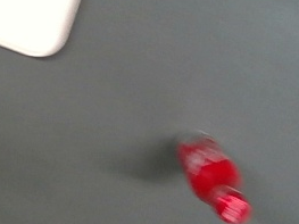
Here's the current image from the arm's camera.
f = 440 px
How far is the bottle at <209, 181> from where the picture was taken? Approx. 17.4 in.
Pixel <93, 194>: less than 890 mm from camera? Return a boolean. True
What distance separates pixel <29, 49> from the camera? Approx. 21.2 in.
